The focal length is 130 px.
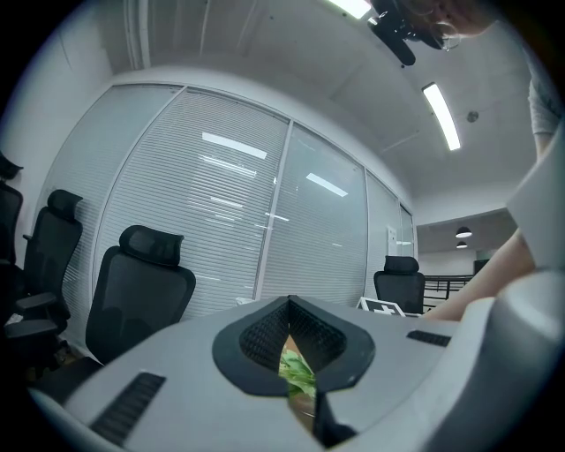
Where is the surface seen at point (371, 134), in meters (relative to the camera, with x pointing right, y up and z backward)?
(1.564, 1.655, -1.863)

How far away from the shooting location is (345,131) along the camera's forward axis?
1.496 m

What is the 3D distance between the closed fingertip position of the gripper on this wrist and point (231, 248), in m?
0.706

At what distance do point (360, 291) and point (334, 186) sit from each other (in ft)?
3.441

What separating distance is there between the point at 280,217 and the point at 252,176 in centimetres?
34.2

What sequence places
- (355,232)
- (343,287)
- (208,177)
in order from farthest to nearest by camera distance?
(355,232) → (343,287) → (208,177)

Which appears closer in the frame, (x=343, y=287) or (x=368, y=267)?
(x=343, y=287)

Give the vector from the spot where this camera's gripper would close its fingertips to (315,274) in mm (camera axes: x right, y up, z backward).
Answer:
(225, -298, -829)

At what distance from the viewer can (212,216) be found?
0.718 metres

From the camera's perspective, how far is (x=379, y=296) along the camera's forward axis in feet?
2.862

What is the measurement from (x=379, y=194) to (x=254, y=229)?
1.687 m

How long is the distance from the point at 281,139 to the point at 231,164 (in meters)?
0.507

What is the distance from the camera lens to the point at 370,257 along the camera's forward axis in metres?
1.245

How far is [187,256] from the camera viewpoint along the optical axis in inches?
24.73

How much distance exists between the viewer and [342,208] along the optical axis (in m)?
1.165

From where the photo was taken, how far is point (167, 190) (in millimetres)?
618

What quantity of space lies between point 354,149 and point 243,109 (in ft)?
4.564

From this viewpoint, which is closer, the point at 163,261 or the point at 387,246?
the point at 163,261

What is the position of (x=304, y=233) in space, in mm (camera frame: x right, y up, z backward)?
(144, -50, -948)

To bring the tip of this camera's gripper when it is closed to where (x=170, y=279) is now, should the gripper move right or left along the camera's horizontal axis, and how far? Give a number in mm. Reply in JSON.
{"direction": "left", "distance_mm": 477}

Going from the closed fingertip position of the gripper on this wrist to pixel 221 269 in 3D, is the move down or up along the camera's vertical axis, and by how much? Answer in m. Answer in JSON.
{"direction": "down", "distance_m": 0.191}

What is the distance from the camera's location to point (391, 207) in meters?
1.672

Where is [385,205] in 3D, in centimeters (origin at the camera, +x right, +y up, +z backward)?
(140.3, 29.6, -158.1)

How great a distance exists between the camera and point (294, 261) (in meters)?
0.883

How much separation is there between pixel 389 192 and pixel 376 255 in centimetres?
115.8

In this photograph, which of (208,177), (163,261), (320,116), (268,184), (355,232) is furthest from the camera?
(320,116)

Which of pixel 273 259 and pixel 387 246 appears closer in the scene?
pixel 273 259
